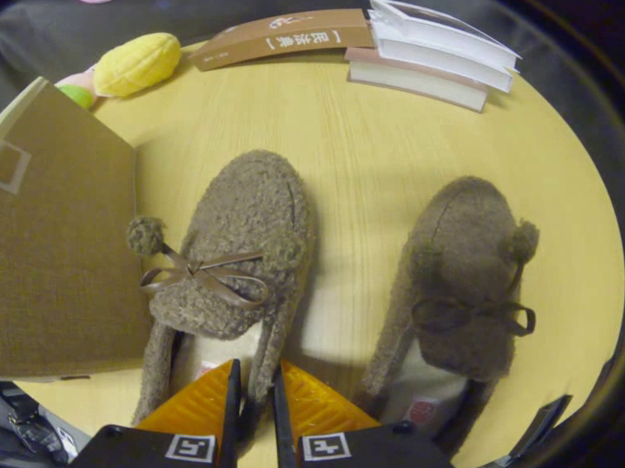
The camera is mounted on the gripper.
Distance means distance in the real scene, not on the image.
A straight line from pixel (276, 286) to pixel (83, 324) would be 4.7 inches long.
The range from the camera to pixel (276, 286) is 4.7 inches.
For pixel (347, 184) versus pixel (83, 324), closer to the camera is pixel (83, 324).
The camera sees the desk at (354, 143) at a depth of 9.1 inches.
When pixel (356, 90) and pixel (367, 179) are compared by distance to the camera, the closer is pixel (367, 179).
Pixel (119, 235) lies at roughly 7.2 inches from the camera.
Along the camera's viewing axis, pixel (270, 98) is 11.0 inches out.
